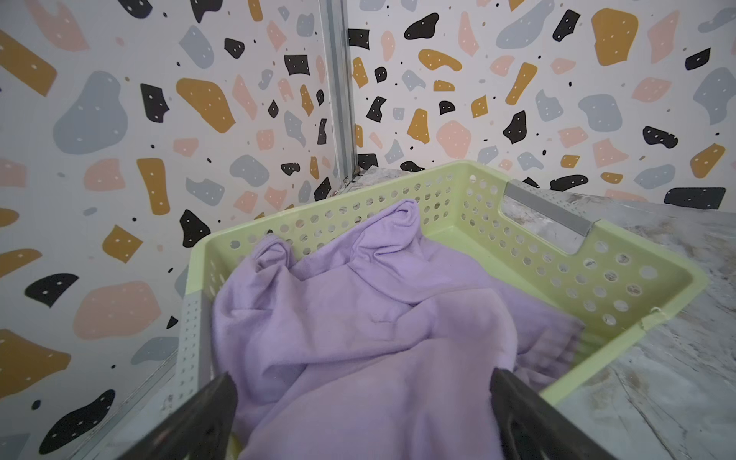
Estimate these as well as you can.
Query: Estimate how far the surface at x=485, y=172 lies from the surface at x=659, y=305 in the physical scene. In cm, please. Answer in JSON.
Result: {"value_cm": 16.4}
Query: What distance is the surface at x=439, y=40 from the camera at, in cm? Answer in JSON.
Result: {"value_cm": 37.7}
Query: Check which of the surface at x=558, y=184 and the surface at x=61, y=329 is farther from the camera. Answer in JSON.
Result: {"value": "surface at x=558, y=184"}
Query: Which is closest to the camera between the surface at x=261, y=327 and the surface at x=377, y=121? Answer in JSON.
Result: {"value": "surface at x=261, y=327"}
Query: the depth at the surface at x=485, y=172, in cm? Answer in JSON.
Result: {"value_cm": 27.6}
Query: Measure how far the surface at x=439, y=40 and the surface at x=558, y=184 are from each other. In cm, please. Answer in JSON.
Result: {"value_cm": 28.0}
